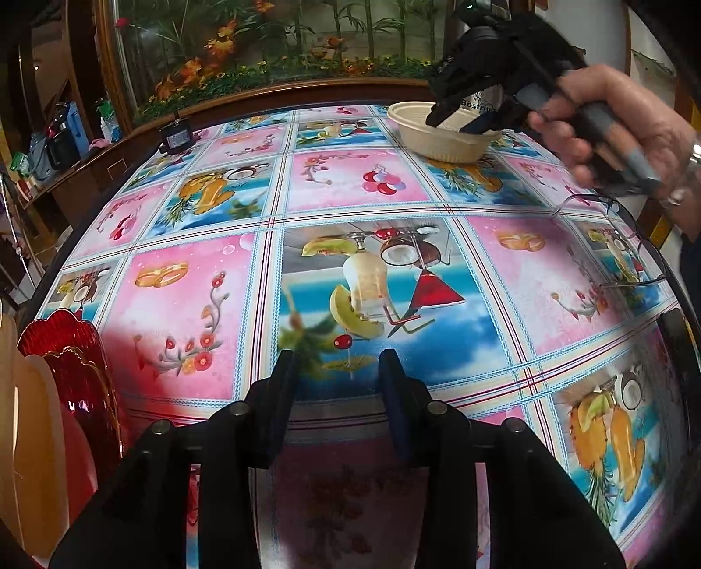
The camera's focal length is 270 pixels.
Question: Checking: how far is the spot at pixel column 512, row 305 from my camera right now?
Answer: Its depth is about 14.6 cm.

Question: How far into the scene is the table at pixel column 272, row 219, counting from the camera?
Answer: 21.1 cm from the camera.

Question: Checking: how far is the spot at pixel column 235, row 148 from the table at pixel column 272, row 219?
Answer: It comes to 22.2 cm.

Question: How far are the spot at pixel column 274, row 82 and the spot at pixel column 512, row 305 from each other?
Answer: It comes to 125.9 cm.

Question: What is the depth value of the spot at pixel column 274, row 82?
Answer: Close to 91.7 cm.

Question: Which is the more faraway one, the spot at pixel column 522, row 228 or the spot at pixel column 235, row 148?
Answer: The spot at pixel column 235, row 148 is farther.

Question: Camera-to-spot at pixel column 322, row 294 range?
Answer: Estimated at 16.0 cm.

